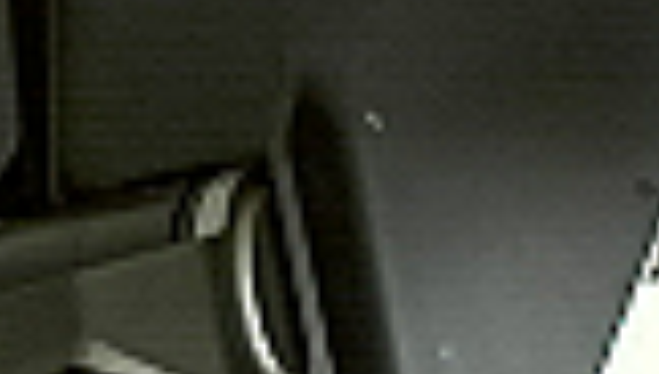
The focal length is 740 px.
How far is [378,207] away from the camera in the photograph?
1.332 ft

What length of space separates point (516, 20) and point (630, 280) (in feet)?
0.492

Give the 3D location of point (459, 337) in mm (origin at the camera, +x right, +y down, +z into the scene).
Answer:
(70, 80, 394)

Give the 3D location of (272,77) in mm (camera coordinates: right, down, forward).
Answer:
(-35, -70, 460)

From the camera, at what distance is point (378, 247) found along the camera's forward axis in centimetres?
40.5

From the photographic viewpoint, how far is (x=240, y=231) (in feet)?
1.162

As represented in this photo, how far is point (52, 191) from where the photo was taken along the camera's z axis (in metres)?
0.506

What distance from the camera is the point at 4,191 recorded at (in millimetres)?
488

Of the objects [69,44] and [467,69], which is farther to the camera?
[69,44]

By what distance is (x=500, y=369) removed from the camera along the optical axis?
1.276ft

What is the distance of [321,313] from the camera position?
38.6 centimetres

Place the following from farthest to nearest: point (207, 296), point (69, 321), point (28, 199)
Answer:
point (28, 199) > point (207, 296) > point (69, 321)

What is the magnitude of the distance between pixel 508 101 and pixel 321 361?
17.0cm

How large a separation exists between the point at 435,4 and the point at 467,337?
184 mm

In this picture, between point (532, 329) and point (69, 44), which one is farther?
point (69, 44)

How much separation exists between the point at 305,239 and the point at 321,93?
0.088 m

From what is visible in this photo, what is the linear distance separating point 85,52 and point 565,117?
0.334 metres

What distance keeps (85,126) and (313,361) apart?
247 mm

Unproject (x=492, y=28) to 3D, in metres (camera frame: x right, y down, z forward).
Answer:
(0.090, -0.088, 0.397)

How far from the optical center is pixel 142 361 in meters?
0.301

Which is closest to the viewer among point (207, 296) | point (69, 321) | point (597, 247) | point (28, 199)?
point (69, 321)

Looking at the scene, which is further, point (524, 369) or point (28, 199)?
point (28, 199)

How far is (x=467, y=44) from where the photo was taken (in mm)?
400
